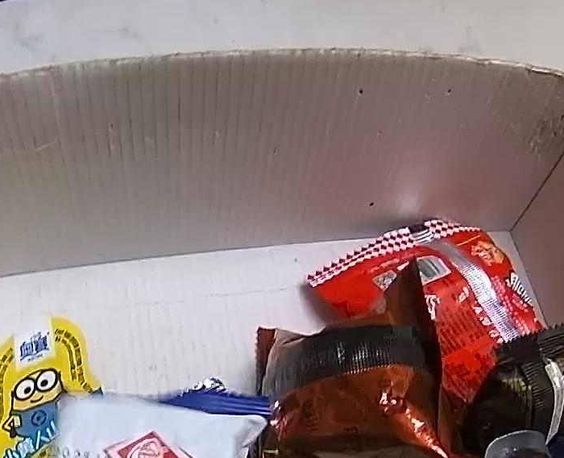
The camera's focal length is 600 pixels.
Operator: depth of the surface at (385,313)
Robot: 20.2 centimetres
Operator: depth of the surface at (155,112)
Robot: 20.7 centimetres
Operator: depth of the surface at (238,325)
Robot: 25.8 centimetres
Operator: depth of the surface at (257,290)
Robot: 27.0 centimetres
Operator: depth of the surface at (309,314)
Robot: 26.8 centimetres
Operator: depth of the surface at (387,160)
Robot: 25.6 centimetres
